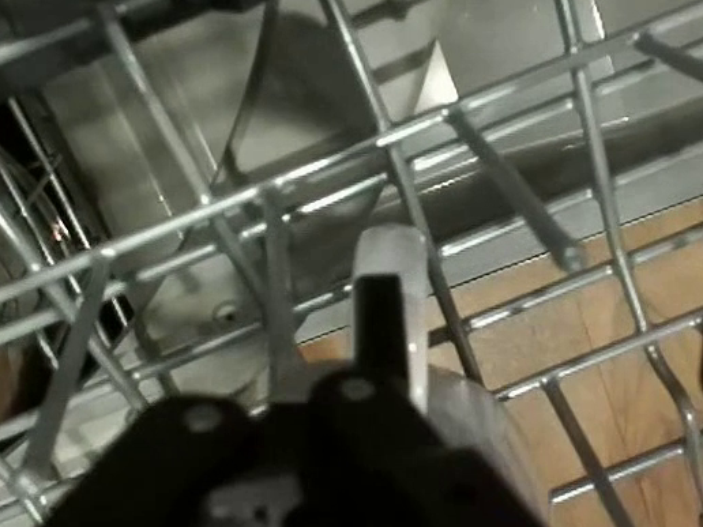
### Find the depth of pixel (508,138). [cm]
65.8 cm

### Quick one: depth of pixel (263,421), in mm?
122 mm

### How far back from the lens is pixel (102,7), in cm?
19.4 cm

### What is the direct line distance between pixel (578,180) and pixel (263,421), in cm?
56.5 cm

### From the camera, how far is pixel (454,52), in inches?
25.6 in

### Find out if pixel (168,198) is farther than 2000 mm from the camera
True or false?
False

